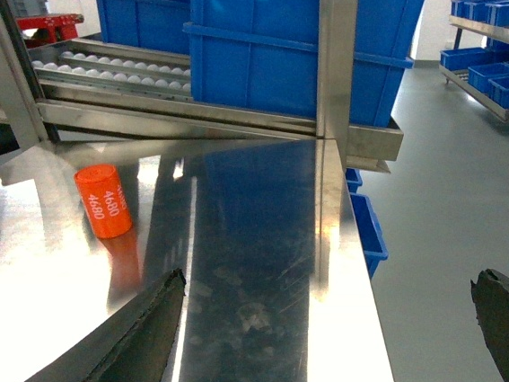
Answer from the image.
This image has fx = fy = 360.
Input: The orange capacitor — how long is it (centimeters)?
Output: 9.1 centimetres.
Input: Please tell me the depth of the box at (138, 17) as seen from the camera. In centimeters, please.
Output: 114.1 centimetres.
